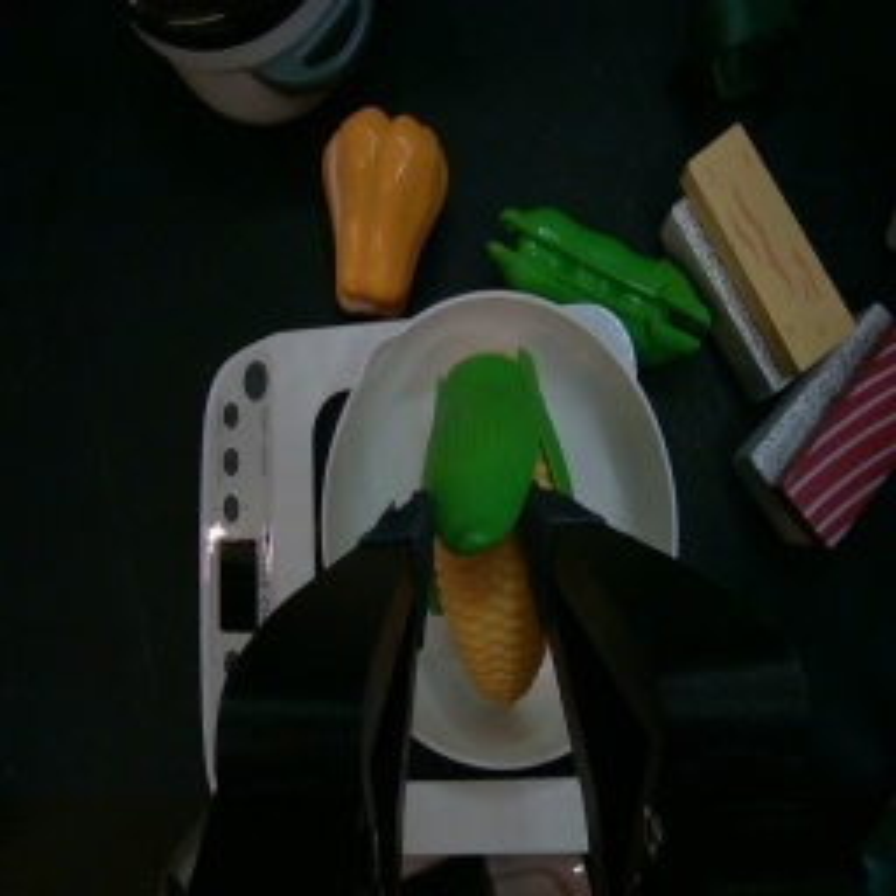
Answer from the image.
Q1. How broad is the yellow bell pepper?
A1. about 0.047 m

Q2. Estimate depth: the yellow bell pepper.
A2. about 0.227 m

